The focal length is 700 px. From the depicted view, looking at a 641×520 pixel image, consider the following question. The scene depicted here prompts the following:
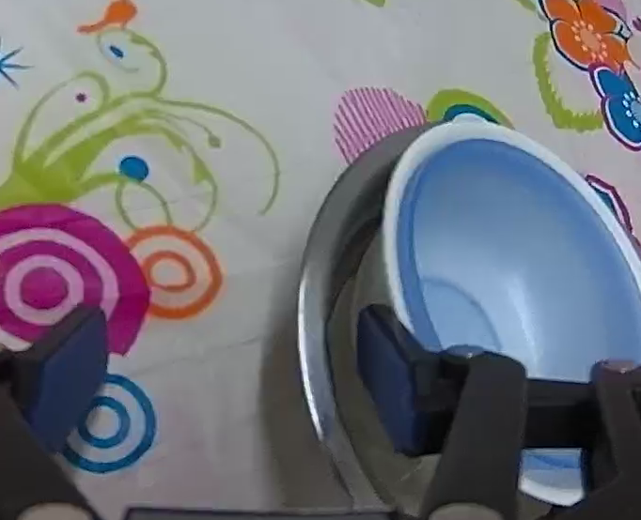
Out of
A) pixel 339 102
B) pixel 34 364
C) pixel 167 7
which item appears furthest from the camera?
pixel 339 102

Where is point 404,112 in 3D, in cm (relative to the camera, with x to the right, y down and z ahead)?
(3.3, -5.7, 26.7)

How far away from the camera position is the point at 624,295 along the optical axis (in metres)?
0.202

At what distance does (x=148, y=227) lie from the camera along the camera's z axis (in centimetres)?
19.8

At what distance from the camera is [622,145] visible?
1.118ft

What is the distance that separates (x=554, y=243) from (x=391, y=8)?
139 mm

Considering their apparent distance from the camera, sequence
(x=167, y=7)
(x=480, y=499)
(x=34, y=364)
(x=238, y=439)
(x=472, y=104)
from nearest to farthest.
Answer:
1. (x=480, y=499)
2. (x=34, y=364)
3. (x=238, y=439)
4. (x=167, y=7)
5. (x=472, y=104)

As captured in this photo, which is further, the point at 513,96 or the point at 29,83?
the point at 513,96

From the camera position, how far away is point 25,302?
0.172m

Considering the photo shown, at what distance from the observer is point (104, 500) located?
0.164 m

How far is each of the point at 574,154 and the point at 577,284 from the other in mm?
127

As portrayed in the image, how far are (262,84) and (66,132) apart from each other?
74mm

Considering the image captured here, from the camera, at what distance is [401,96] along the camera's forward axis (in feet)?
0.886

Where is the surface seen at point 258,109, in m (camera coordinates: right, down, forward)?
(-0.021, -0.051, 0.233)

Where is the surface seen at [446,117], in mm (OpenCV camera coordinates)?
(52, -57, 278)

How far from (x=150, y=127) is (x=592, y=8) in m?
0.302

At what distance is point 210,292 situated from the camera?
0.200m

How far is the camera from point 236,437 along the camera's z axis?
0.614ft

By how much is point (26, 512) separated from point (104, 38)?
0.184 metres

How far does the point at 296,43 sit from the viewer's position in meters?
0.254

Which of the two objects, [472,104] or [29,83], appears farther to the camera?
[472,104]

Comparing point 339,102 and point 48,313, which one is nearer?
point 48,313

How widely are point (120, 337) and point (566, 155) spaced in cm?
22.2
